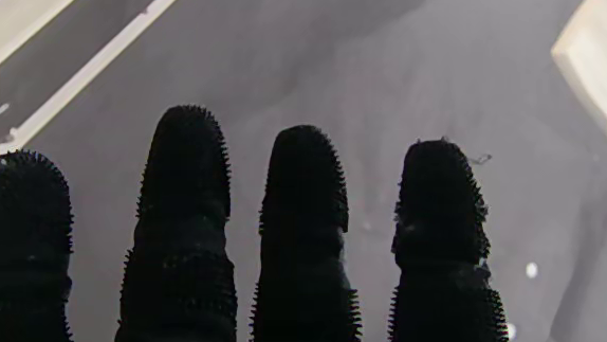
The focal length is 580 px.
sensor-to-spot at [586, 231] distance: 0.881 m
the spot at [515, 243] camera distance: 0.797 m
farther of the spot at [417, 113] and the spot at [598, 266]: The spot at [598, 266]
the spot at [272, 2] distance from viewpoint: 0.601 m
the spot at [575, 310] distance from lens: 0.862 m
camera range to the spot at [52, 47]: 0.481 m
